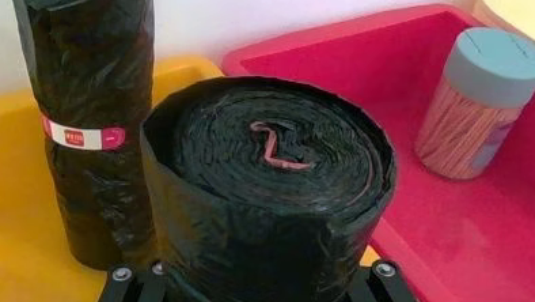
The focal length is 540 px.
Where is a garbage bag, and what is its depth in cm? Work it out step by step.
Position in the image: (261, 189)
Edge pixels: (154, 208), (384, 208)
Size in the image = 384 - 154 = 230 px
Physical size ≈ 4.6 cm
Depth = focal length × physical size / size in the image = 540 × 4.6 / 230 = 10.8 cm
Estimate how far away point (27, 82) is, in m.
0.279
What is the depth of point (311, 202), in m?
0.100
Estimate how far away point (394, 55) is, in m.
0.373
